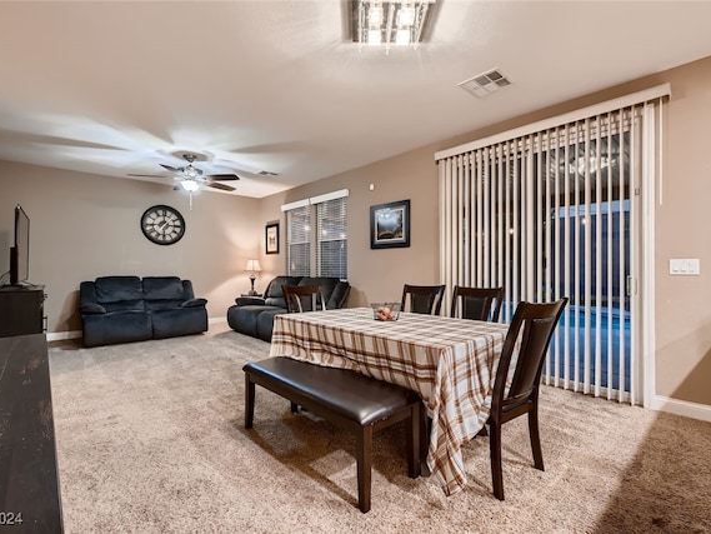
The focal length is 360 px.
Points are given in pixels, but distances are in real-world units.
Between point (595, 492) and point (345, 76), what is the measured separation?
9.84ft

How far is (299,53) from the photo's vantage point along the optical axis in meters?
2.43

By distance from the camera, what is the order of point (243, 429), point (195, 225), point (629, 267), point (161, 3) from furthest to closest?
point (195, 225)
point (629, 267)
point (243, 429)
point (161, 3)

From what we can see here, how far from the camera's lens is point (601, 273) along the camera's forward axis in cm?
298

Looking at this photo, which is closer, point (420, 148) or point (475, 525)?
point (475, 525)

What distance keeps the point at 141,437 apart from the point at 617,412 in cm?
338

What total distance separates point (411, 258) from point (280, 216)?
11.0ft

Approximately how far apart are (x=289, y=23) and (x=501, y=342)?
226 centimetres

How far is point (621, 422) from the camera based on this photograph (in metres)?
2.54

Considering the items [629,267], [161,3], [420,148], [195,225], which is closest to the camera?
[161,3]

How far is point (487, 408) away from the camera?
1.91 metres

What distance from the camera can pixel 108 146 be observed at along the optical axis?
4262 millimetres

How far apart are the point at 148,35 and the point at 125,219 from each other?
4479 mm

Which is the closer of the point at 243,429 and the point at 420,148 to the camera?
the point at 243,429

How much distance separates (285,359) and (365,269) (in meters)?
2.85

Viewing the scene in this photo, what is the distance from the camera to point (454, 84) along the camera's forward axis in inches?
113

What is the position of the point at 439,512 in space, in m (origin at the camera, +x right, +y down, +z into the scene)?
(0.37, 1.09, 1.60)

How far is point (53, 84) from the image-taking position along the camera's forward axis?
2.81 m

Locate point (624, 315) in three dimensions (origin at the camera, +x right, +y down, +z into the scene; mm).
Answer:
(2163, 393, 2903)

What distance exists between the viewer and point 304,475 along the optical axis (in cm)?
187

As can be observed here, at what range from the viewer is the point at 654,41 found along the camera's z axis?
2366mm

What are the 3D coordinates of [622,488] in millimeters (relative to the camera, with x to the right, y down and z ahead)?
(1315, 1088, 1773)

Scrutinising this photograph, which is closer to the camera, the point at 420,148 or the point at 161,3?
the point at 161,3
